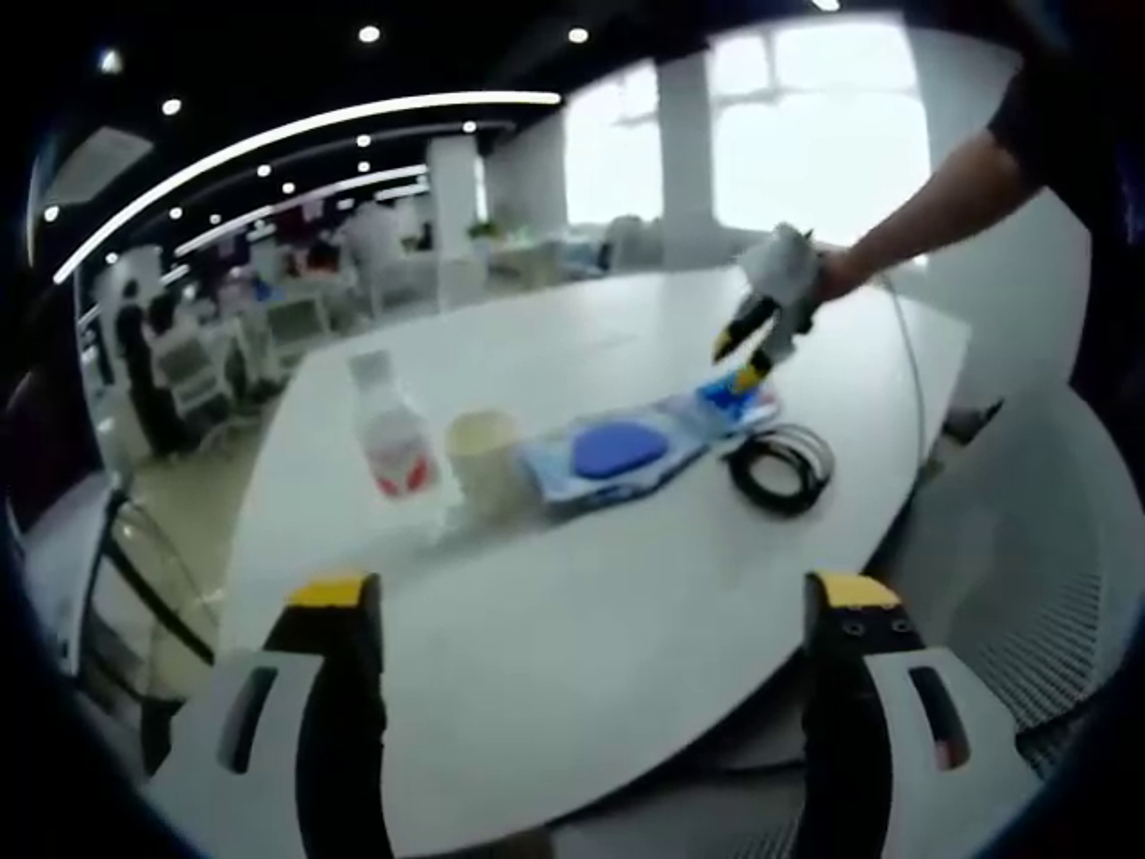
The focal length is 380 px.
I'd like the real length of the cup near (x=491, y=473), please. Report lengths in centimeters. Approximately 10.4 cm.
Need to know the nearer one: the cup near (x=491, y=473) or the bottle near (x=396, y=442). The bottle.
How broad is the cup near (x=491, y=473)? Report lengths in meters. Approximately 0.057 m.
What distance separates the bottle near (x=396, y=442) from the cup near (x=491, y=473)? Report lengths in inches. Approximately 3.3 in.
